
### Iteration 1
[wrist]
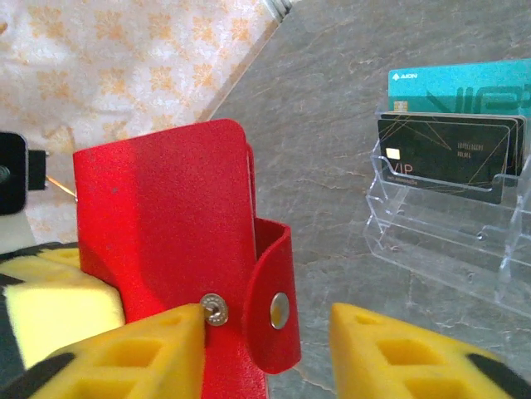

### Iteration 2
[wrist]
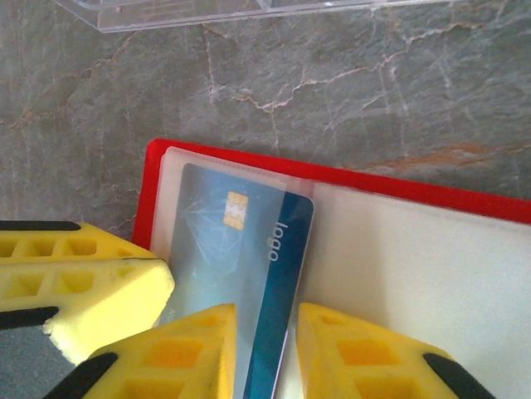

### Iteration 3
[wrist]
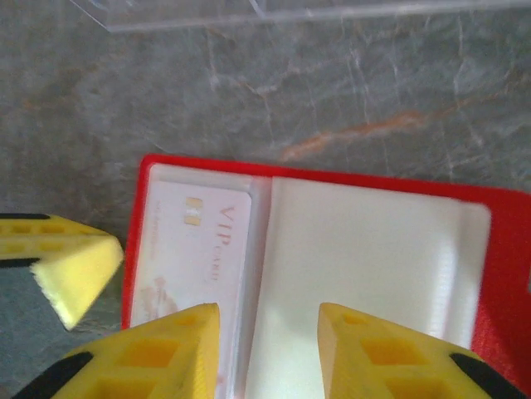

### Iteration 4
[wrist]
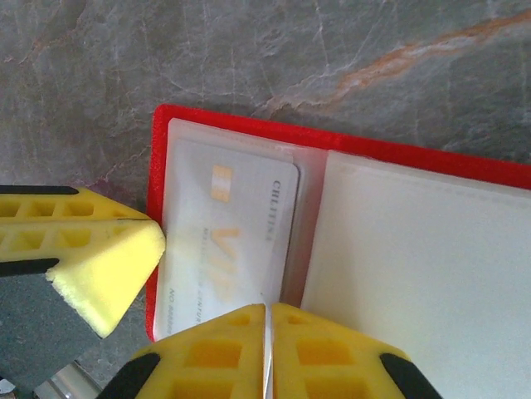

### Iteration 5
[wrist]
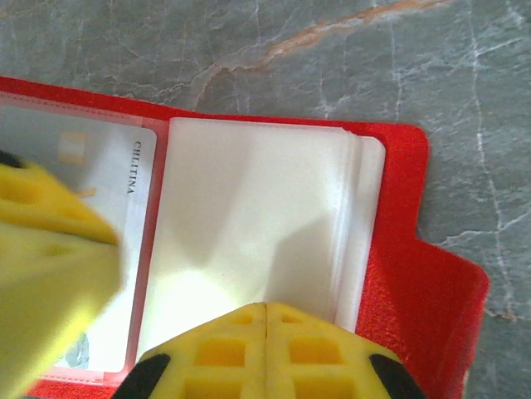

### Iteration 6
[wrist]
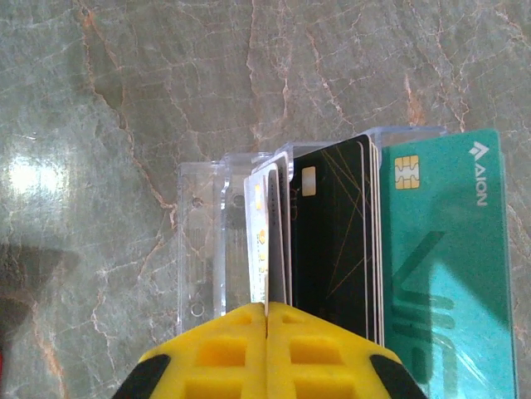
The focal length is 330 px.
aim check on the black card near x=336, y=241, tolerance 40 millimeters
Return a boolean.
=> True
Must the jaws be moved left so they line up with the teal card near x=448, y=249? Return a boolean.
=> False
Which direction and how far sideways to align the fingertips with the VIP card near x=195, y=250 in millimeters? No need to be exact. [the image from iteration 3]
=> left 32
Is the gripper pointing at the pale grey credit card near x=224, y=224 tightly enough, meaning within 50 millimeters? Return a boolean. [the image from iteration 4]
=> True
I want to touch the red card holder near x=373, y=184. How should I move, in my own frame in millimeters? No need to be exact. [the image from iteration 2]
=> right 28, up 37, forward 11
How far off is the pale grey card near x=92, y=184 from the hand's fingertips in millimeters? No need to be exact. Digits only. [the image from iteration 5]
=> 74
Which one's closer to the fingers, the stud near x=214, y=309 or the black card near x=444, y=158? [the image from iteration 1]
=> stud
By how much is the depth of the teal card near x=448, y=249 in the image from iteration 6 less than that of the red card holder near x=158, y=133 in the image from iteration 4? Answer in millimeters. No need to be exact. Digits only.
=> 27
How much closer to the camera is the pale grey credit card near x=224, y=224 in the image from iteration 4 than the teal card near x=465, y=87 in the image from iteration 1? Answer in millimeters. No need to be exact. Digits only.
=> 102
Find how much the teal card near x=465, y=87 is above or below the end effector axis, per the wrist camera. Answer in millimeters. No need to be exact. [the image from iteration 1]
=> up 45
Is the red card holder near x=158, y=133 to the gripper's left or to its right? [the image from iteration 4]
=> left
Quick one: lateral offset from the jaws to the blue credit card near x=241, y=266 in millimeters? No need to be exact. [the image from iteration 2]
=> left 9
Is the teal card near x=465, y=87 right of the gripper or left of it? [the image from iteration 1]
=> right
